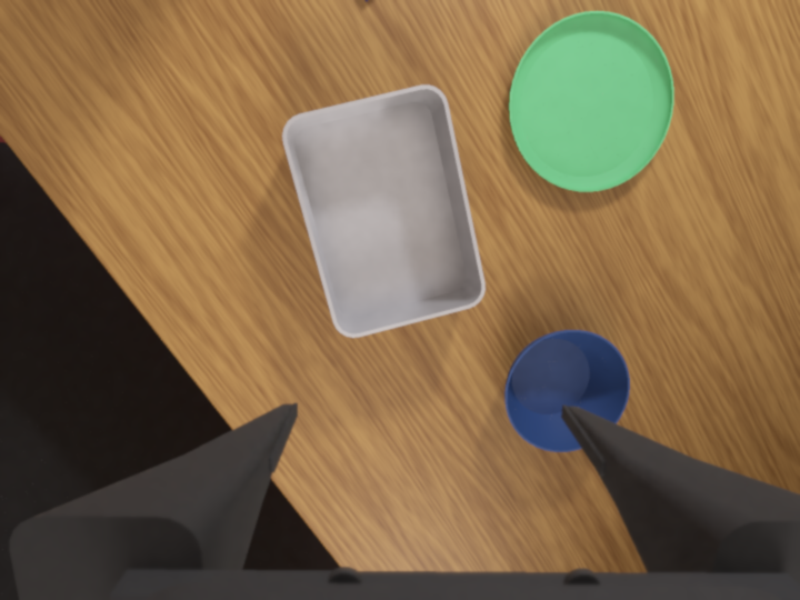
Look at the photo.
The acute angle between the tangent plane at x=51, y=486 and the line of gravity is 0 deg.
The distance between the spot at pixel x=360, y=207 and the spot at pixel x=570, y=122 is 21 centimeters.
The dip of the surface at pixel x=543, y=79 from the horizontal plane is 0 deg.
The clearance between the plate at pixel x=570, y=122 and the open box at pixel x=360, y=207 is 6 centimeters.
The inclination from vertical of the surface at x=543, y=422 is 27 deg.
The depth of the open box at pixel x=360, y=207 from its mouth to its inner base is 6 centimeters.
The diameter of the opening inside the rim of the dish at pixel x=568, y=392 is 12 centimeters.
